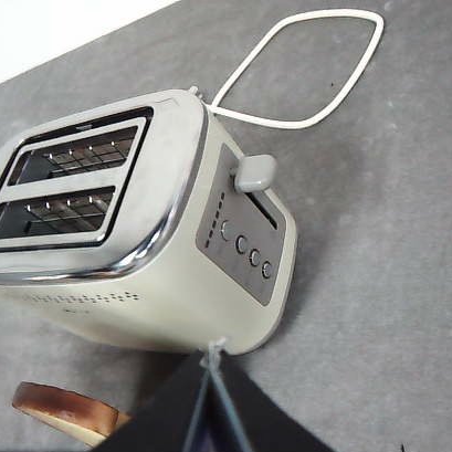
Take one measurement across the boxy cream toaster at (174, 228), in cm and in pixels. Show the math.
Actual size ≈ 28.4 cm
Endpoints: (1, 148), (291, 282)
Size in the image = √((291 - 1)² + (282 - 148)²) = 319 px
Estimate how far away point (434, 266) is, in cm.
38.9
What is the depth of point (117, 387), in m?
0.50
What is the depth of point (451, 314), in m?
0.37
